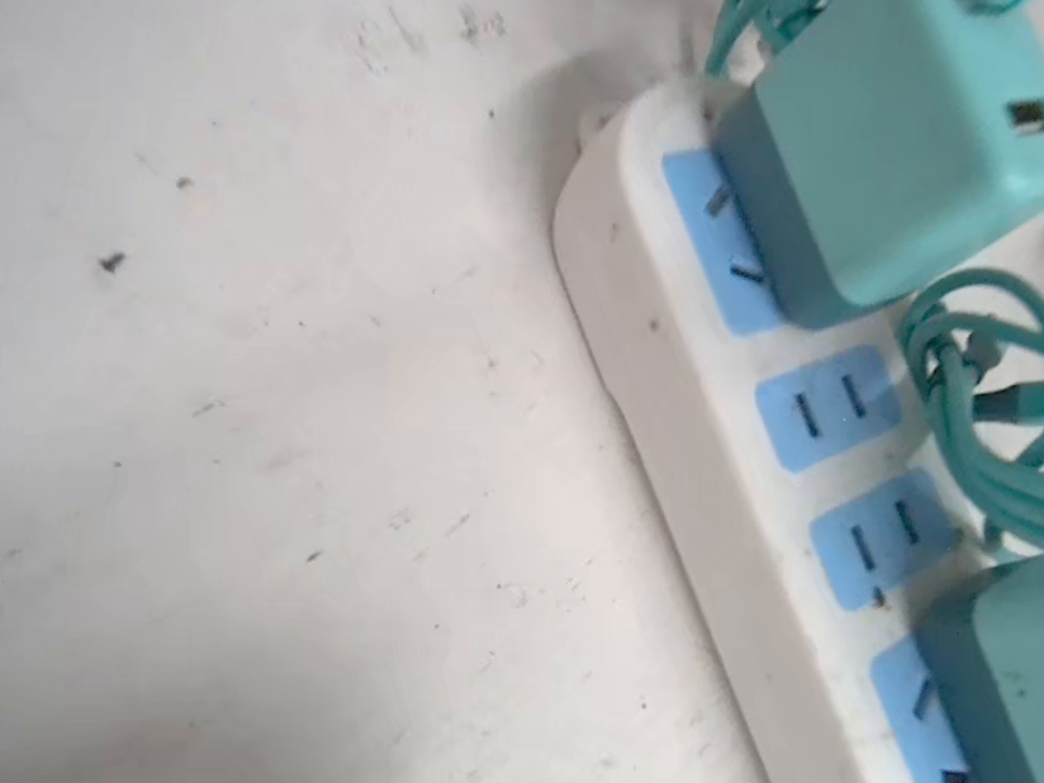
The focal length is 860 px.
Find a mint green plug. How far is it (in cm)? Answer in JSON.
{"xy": [900, 140], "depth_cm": 12.5}
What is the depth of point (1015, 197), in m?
0.118
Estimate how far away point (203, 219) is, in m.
0.139
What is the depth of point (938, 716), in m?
0.147
